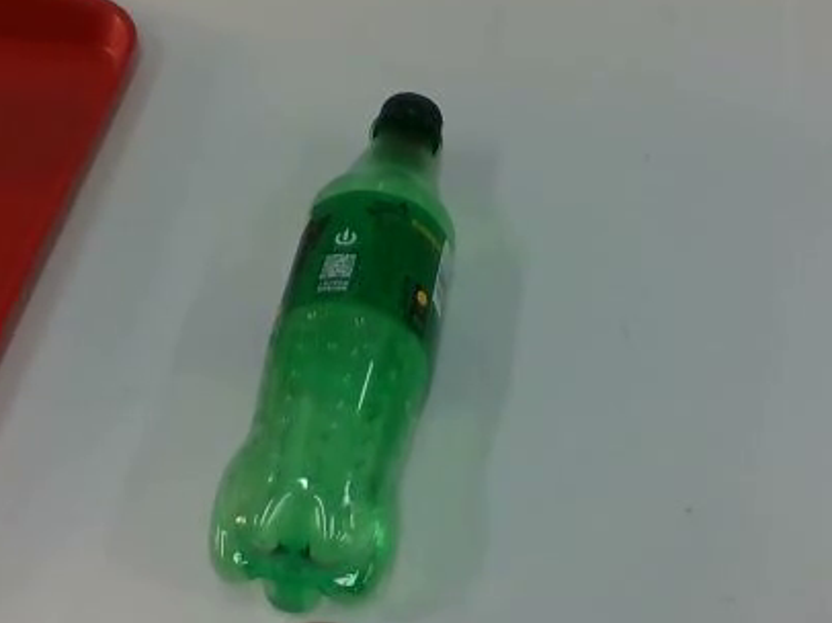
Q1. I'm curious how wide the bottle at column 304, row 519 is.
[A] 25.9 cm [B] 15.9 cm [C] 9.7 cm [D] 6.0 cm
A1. [D]

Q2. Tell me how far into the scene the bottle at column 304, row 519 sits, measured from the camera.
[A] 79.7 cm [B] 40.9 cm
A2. [B]

